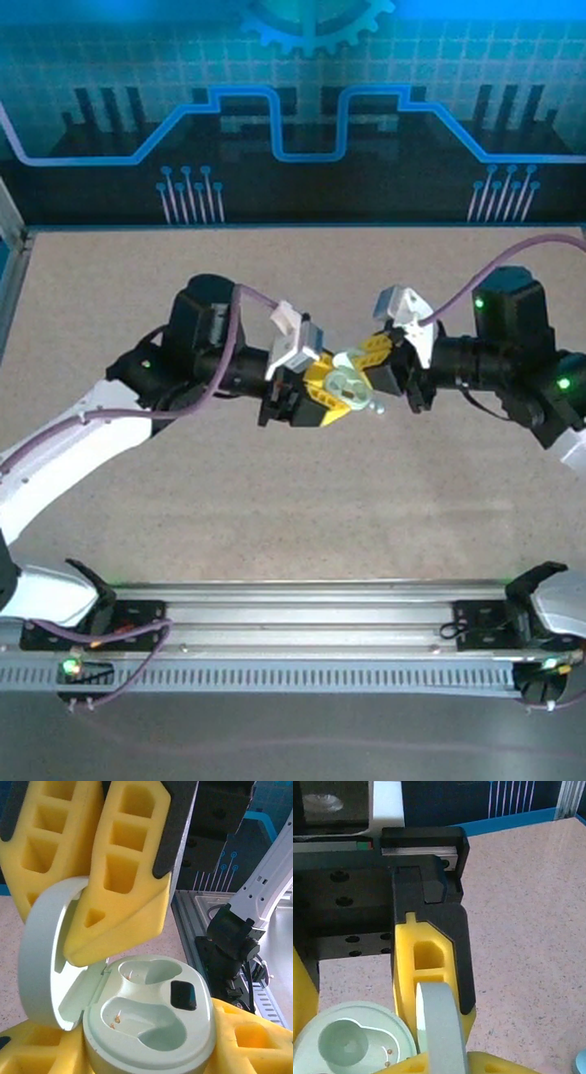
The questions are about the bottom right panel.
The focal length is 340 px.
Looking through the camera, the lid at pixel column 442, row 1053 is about 7.2cm away.
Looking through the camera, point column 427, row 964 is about 12.1cm away.
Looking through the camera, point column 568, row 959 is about 51.4cm away.
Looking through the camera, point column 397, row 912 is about 11.6cm away.
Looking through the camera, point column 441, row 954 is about 11.6cm away.
